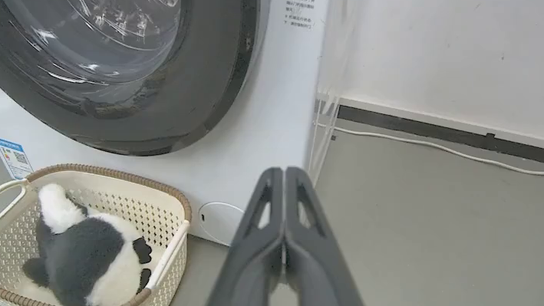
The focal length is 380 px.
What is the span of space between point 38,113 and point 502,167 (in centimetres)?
100.6

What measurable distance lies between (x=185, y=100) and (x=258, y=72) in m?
0.09

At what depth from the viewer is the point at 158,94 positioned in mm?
467

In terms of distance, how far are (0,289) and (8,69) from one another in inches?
11.80

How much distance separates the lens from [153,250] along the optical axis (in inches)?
25.94

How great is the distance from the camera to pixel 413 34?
0.87m

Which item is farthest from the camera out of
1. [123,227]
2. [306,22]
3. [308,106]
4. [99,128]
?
[123,227]

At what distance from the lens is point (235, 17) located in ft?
1.21

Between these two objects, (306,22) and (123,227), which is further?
(123,227)

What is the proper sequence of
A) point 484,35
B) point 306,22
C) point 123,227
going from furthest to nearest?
1. point 484,35
2. point 123,227
3. point 306,22

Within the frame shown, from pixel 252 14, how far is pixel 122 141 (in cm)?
27.6

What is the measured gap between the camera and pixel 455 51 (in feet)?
2.85

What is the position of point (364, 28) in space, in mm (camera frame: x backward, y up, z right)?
(-900, 296, 217)

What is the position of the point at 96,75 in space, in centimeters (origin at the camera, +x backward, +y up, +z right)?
(-53.6, 11.0, -25.0)

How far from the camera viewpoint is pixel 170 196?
2.014 feet

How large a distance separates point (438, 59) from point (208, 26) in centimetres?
68.4

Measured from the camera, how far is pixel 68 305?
535 mm

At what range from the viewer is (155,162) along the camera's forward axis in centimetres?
60.0

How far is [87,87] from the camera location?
522 millimetres

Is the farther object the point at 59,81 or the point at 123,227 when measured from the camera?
the point at 123,227

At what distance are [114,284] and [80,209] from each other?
0.14 meters

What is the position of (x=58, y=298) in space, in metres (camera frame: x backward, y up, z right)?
(-0.545, -0.213, -0.312)
